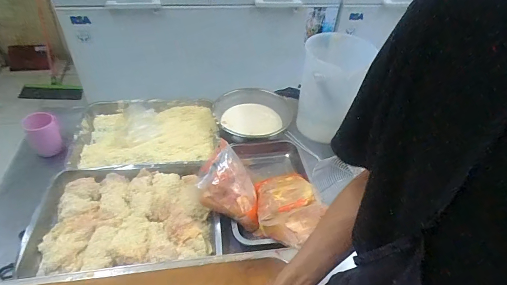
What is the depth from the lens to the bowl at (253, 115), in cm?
96.2
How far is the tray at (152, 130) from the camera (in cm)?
90.5
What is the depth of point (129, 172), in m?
0.682
